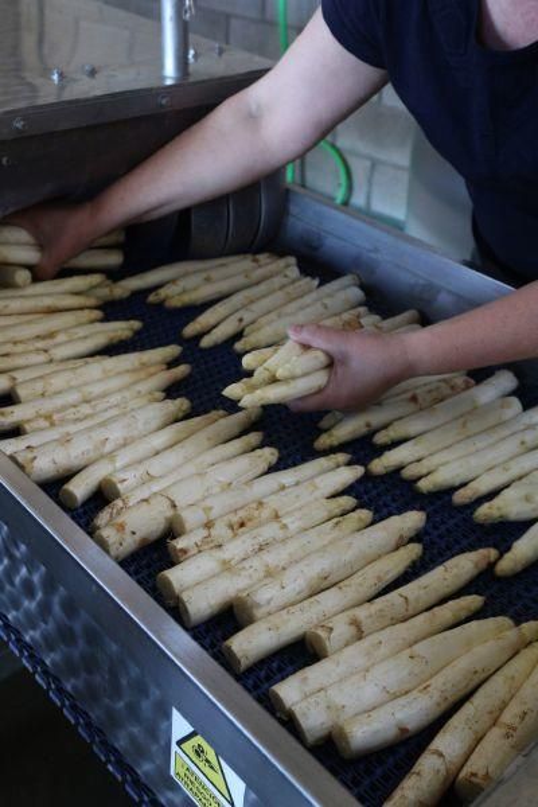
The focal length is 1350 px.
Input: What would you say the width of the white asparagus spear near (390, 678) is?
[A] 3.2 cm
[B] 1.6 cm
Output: A
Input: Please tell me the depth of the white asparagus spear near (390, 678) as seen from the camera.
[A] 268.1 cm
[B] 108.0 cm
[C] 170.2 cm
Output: B
